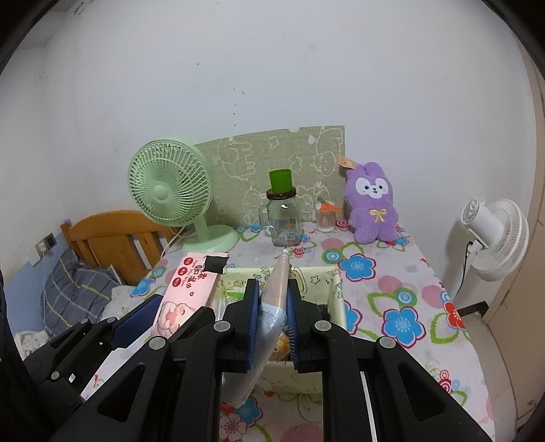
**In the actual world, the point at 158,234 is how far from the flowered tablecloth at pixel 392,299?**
Straight line: 78.2 cm.

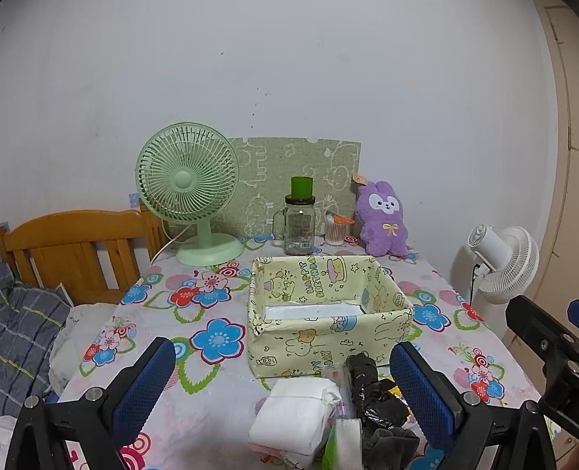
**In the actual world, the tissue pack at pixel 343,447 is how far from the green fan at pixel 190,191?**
Straight line: 46.9 cm.

